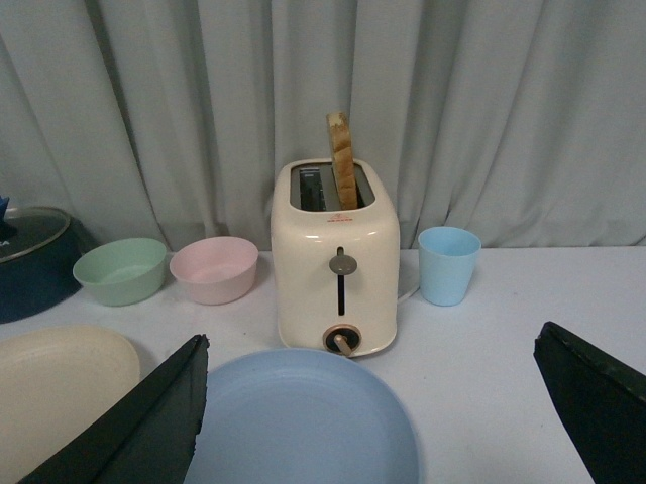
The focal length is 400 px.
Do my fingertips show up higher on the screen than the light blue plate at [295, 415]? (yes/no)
Yes.
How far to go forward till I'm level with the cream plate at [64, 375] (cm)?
22 centimeters ahead.
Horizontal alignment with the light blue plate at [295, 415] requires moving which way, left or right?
Looks like left.
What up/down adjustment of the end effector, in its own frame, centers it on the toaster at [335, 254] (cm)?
Move 12 centimeters down.
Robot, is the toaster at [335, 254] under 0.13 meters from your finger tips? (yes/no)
no
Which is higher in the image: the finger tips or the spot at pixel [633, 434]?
The finger tips are higher in the image.
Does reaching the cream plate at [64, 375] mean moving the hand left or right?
Hmm, left.
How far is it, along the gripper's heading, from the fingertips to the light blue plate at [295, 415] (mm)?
The light blue plate at [295, 415]: 169 millimeters.
